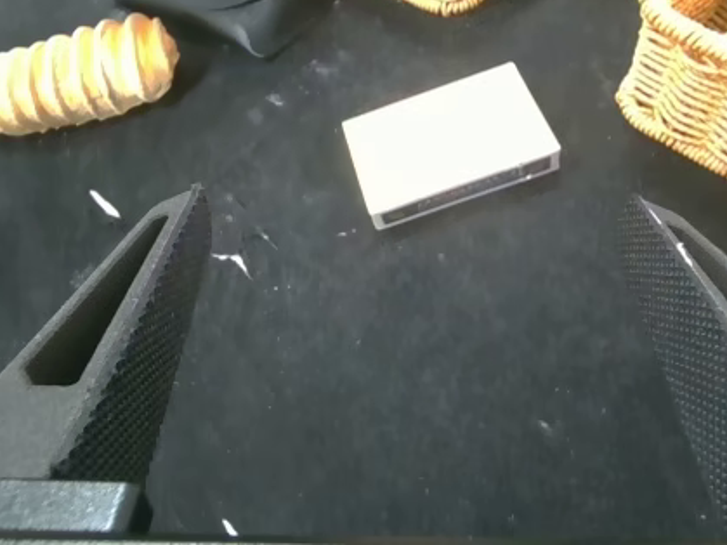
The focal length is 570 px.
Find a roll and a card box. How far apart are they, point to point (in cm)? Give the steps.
Roll: at (72, 75), depth: about 35.2 cm
Card box: at (451, 141), depth: about 28.1 cm
Offset in the image plane: about 23.4 cm
Depth offset = 35.2 - 28.1 = 7.1 cm
Distance = sqrt(offset in the image plane^2 + depth offset^2) = sqrt(23.4^2 + 7.1^2) = 24.5 cm
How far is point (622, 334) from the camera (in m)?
0.237
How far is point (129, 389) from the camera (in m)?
0.084
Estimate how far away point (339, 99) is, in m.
0.334
